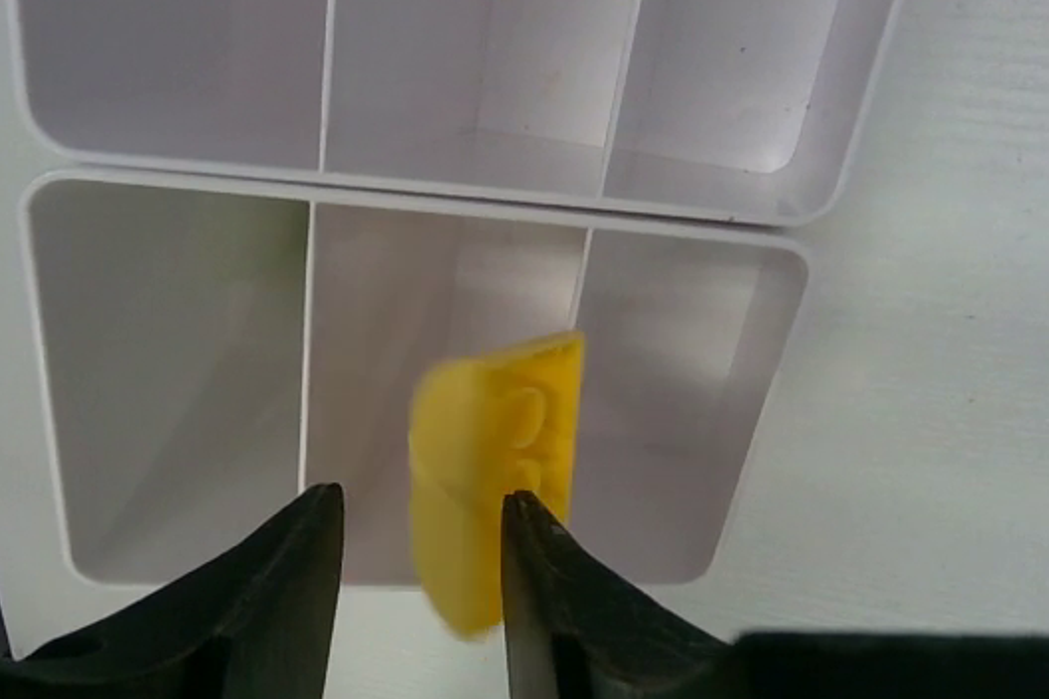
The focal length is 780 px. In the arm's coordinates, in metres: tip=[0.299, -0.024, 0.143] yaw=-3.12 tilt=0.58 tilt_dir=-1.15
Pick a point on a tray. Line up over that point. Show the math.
Tray: at (175, 384)
Going straight down, the gripper lands at: (420, 496)
Error right in the picture ≈ -0.074 m
Error up in the picture ≈ 0.007 m
Picture right, in the arm's axes = (cos(yaw), sin(yaw)) = (cos(-3.12), sin(-3.12)) = (-1.000, -0.022)
Picture up, in the arm's axes = (-sin(yaw), cos(yaw)) = (0.022, -1.000)
Move = error right × picture right + error up × picture up = -0.074 × (-1.000, -0.022) + 0.007 × (0.022, -1.000) = (0.074, -0.005) m
Target = tip + move = (0.299, -0.024) + (0.074, -0.005) = (0.373, -0.029) m
Distance to move = √(0.074² + (-0.005)²) = 0.074 m
Lined up to begin with (within 0.02 m)? 0.074 ≥ 0.02, so no
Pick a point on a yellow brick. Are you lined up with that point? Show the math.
Yellow brick: at (493, 473)
Going straight down, the gripper lands at: (420, 496)
Error right in the picture ≈ 0.014 m
Error up in the picture ≈ 0.006 m
Picture right, in the arm's axes = (cos(yaw), sin(yaw)) = (cos(-3.12), sin(-3.12)) = (-1.000, -0.022)
Picture up, in the arm's axes = (-sin(yaw), cos(yaw)) = (0.022, -1.000)
Move = error right × picture right + error up × picture up = 0.014 × (-1.000, -0.022) + 0.006 × (0.022, -1.000) = (-0.014, -0.006) m
Target = tip + move = (0.299, -0.024) + (-0.014, -0.006) = (0.285, -0.030) m
Distance to move = √((-0.014)² + (-0.006)²) = 0.015 m
Lined up (within 0.02 m)? 0.015 < 0.02, so yes
